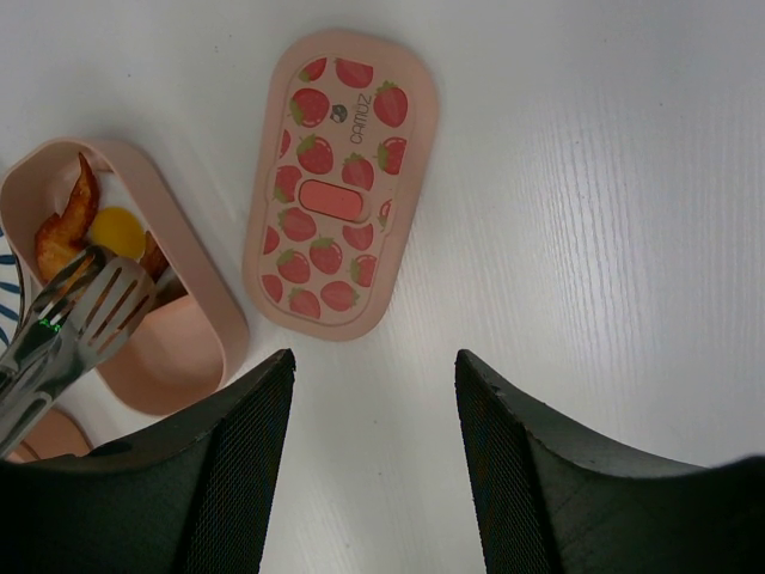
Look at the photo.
Q: The strawberry-spotted lid length?
1) 18.8 centimetres
2) 36.1 centimetres
A: 1
Q: Please work out how wide the strawberry-spotted lid is.
1) 10.2 centimetres
2) 4.1 centimetres
3) 6.4 centimetres
A: 1
Q: Guess how far the strawberry-spotted lid is from the lens.
1) 27.5 centimetres
2) 18.3 centimetres
A: 1
